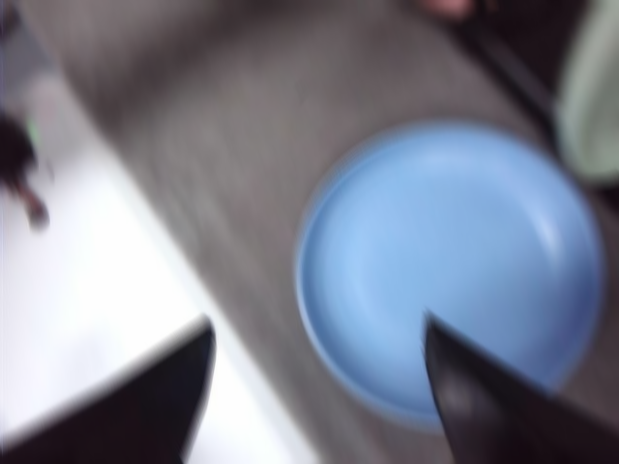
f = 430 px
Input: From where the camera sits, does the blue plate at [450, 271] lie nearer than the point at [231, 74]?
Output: Yes.
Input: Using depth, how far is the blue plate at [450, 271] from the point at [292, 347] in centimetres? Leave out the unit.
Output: 12.8
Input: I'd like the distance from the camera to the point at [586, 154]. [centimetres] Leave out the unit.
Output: 24.8
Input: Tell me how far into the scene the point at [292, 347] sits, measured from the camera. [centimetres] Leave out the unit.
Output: 32.5
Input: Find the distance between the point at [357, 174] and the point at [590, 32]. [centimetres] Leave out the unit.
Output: 16.4
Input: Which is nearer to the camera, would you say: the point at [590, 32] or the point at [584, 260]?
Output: point at [590, 32]
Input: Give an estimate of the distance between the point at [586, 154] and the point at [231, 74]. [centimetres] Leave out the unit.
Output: 26.8
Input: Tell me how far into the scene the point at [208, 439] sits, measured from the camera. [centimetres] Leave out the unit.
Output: 32.2
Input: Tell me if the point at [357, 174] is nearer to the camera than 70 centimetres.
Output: Yes.
